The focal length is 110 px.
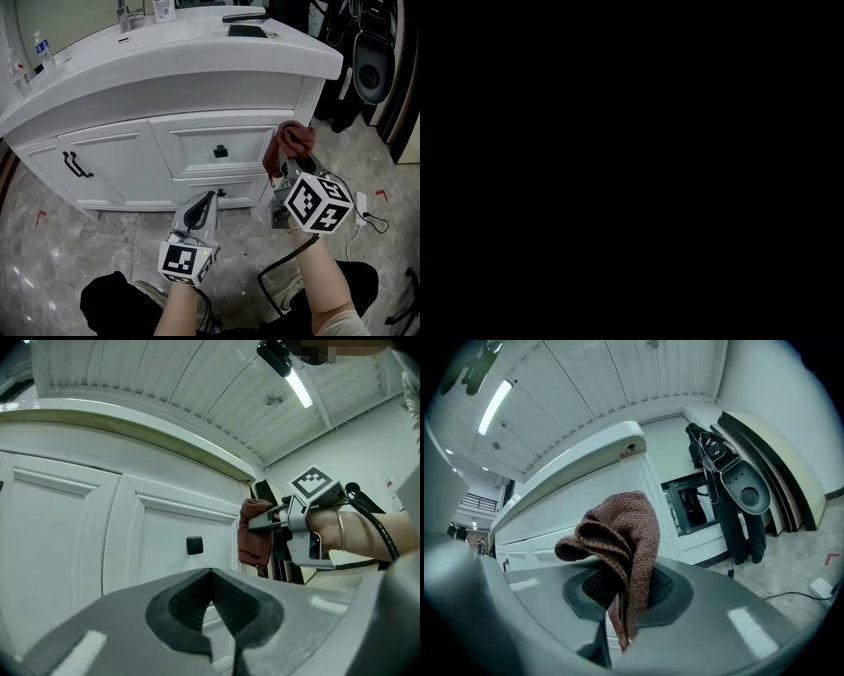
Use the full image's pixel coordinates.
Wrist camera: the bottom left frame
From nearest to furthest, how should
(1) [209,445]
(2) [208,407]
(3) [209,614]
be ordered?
(3) [209,614], (1) [209,445], (2) [208,407]

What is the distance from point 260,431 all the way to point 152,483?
275.8cm

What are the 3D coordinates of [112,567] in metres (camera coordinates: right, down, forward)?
(-0.137, 0.083, 0.117)

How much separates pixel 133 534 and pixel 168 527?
58 millimetres

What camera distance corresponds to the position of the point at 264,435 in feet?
7.023

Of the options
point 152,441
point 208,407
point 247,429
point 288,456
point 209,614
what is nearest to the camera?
point 209,614

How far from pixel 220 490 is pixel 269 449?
300.8cm

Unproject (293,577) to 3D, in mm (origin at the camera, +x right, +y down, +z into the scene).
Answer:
(1226, 1002, 1257)

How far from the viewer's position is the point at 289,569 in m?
1.351

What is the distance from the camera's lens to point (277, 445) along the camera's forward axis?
231.7 centimetres

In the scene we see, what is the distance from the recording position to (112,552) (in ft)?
0.403

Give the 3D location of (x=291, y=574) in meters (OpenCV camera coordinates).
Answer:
(1.207, 0.960, 1.303)

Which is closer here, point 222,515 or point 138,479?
point 138,479

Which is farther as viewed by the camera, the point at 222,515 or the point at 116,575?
the point at 222,515

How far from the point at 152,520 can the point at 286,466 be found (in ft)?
10.354

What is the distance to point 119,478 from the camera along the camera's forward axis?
0.158 meters

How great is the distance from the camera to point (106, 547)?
0.395 feet

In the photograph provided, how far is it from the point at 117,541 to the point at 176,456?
21.1 cm

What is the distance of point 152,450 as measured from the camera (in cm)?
21.2

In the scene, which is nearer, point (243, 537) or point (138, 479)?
point (138, 479)

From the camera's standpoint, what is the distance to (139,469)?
186mm

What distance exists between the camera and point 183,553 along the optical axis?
0.190m

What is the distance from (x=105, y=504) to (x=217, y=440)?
2.400 m
